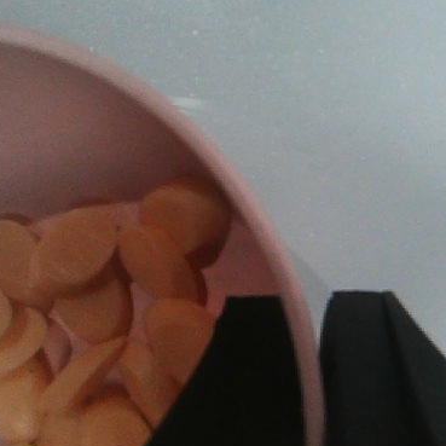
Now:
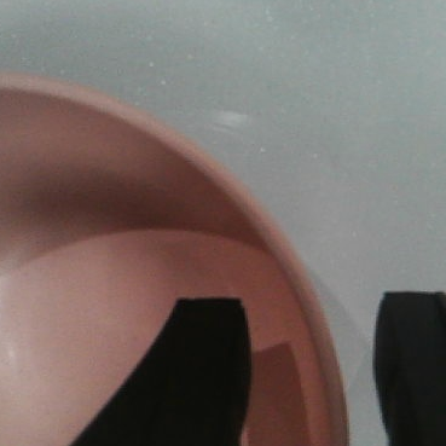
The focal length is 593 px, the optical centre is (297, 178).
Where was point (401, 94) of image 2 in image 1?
[247, 60]
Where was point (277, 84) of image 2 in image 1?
[119, 59]
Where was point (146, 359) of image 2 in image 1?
on the gripper
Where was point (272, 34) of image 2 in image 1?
[109, 9]
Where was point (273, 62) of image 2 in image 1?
[113, 37]
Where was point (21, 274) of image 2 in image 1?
out of view
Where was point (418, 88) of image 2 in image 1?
[263, 53]
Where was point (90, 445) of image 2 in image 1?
on the gripper
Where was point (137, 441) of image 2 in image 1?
on the gripper
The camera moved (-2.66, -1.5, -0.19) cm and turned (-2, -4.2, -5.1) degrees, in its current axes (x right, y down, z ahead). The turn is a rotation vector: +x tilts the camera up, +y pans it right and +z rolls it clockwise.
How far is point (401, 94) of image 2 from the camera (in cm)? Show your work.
In image 1: (247, 60)
Lens distortion: small
With the camera's turn undone = (247, 60) rotated by (2, 4.2, 5.1) degrees = (302, 37)
Parallax in x = 302 - 401 = -99 px
Pixels from centre = 302 - 297 = 5 px
Depth = (focal length × move right - pixels from centre × move ahead) / parallax = (593 × (-2.66) - 5 × (-0.19)) / (-99) = (-1577.38 - (-0.95)) / (-99) = -1576.43 / (-99) = 15.9 cm
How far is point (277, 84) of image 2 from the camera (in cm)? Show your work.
In image 1: (119, 59)
Lens distortion: small
With the camera's turn undone = (119, 59) rotated by (2, 4.2, 5.1) degrees = (176, 26)
Parallax in x = 176 - 277 = -101 px
Pixels from centre = 176 - 297 = -121 px
Depth = (focal length × move right - pixels from centre × move ahead) / parallax = (593 × (-2.66) - (-121) × (-0.19)) / (-101) = (-1577.38 - 22.99) / (-101) = -1600.37 / (-101) = 15.8 cm
